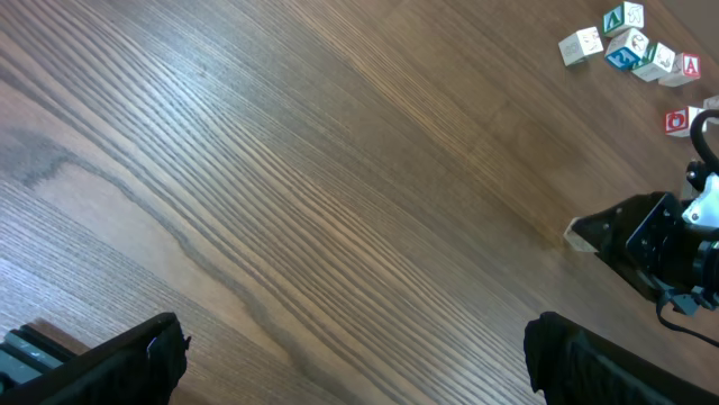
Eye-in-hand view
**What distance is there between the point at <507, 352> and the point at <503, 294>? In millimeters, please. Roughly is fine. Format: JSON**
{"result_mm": 63}

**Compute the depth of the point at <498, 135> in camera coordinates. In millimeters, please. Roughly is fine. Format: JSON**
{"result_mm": 415}

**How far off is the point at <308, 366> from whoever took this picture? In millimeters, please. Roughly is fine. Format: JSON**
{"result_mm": 338}

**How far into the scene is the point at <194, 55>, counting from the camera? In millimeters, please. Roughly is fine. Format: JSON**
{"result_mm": 336}

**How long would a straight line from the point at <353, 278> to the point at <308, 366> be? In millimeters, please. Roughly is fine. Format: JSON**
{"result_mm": 90}

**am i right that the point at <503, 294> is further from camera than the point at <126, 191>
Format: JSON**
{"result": true}

